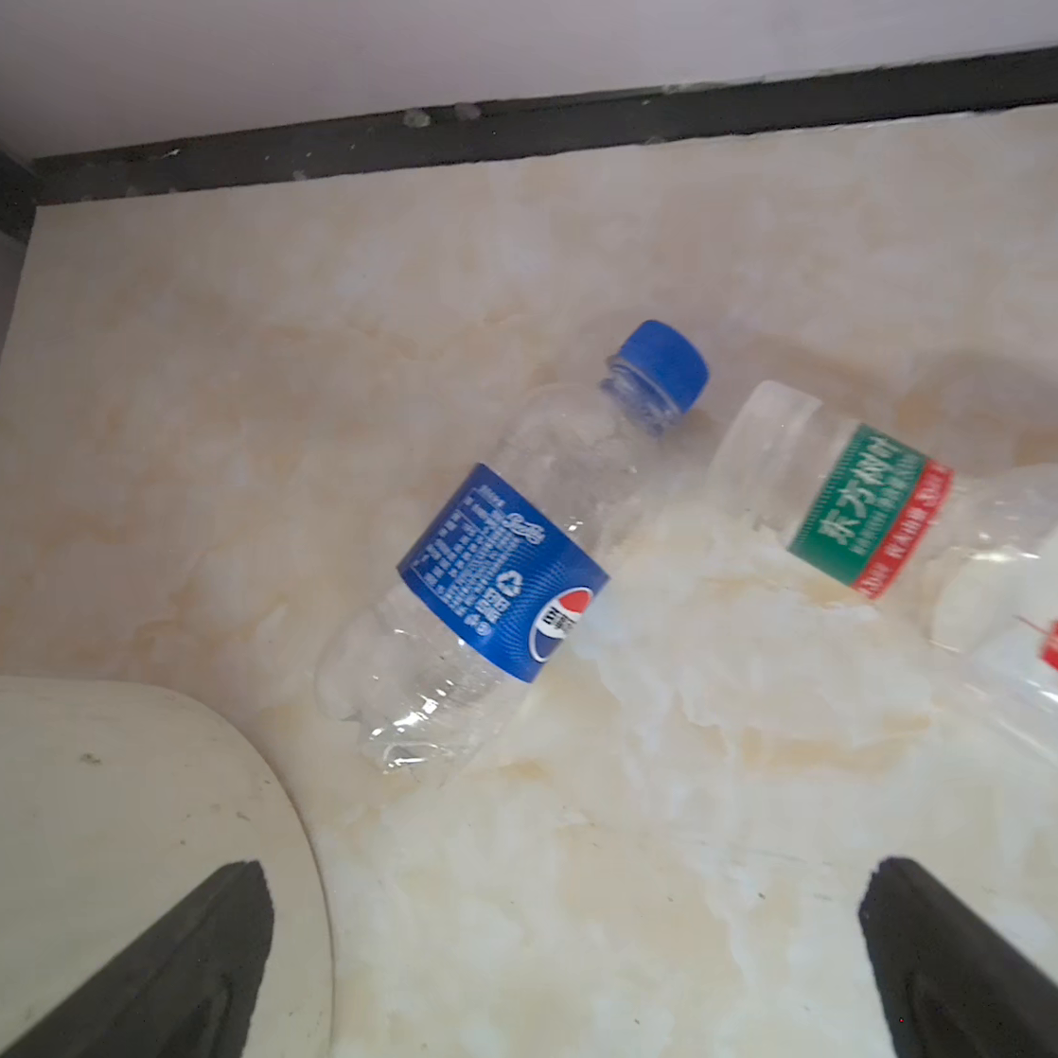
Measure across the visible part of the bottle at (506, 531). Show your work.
Real size ~ 5.3 cm
Edge pixels: (456, 489), (590, 600)
Apparent size = sqrt((590 - 456)**2 + (600 - 489)**2) = 174 px
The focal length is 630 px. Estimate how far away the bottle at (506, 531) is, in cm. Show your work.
Depth = focal length * real size / apparent size = 630 * 5.3 / 174 = 19.2 cm
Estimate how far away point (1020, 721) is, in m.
0.194
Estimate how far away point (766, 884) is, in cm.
20.5
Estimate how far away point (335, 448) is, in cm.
27.4
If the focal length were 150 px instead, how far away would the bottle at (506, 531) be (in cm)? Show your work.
Depth = focal length * real size / apparent size = 150 * 5.3 / 174 = 4.6 cm
